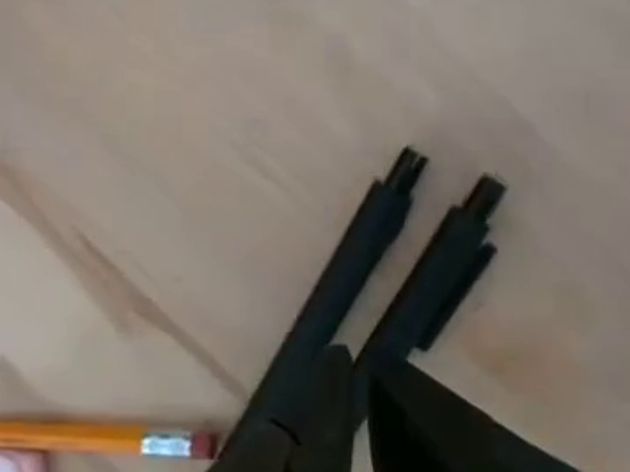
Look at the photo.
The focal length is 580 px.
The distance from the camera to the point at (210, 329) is 154 millimeters.
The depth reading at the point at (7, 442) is 171 millimeters.
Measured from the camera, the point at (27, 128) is 160 millimeters away.
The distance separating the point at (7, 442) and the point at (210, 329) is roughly 79 millimeters.
